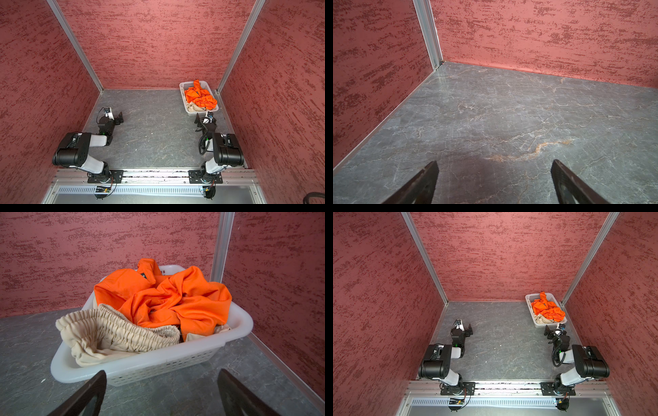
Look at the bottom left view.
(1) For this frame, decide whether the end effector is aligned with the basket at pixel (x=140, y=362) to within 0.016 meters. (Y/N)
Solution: N
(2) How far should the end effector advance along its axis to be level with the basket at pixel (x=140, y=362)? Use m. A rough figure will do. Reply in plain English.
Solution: Around 0.03 meters to go.
